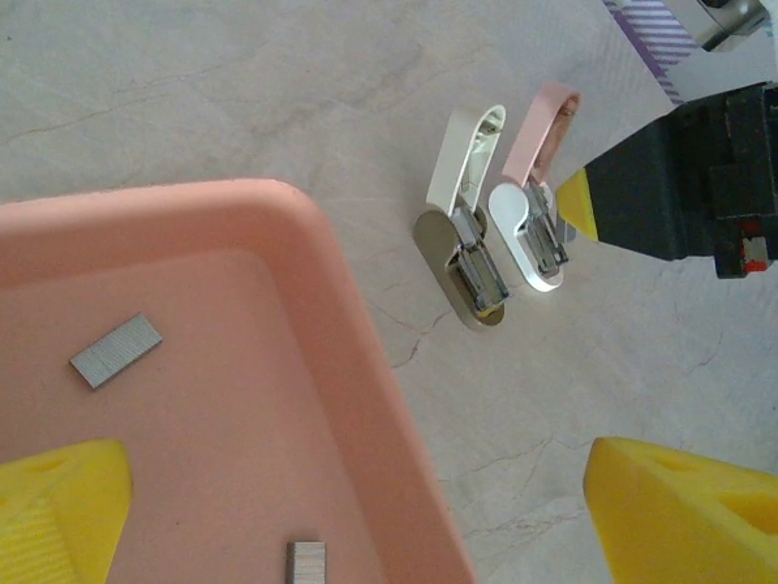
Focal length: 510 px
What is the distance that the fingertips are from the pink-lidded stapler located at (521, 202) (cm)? 22.2 centimetres.
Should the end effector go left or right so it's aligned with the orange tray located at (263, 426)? Left.
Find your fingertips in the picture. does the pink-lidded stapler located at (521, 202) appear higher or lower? Higher.
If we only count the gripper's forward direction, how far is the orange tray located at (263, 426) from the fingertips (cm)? 7.6 centimetres.
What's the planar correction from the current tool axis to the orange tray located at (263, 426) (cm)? Left 3.4 centimetres, then down 6.1 centimetres.
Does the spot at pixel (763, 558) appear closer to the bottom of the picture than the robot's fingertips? Yes.
